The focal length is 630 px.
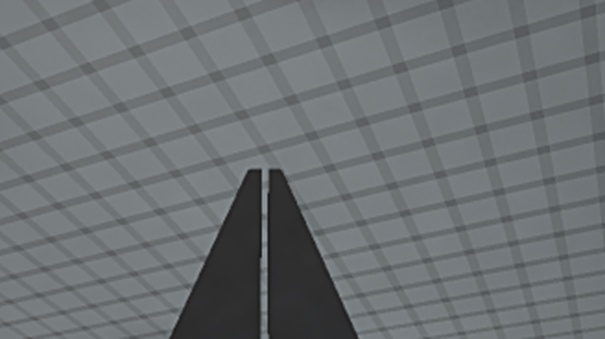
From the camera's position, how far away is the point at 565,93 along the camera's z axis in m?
0.167

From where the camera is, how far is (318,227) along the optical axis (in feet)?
0.698

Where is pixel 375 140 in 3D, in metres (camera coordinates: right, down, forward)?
(0.021, -0.008, 0.181)

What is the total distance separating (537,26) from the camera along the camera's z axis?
151mm

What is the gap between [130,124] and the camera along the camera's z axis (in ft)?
0.579

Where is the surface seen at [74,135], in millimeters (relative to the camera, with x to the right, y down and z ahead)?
(-66, -10, 180)

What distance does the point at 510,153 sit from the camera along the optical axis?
0.606 ft

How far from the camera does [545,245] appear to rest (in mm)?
219

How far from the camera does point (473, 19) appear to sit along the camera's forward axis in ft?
0.490

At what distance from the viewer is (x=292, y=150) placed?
0.604ft

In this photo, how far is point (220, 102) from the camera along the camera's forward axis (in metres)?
0.170

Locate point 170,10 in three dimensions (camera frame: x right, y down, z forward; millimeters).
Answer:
(-31, -38, 148)
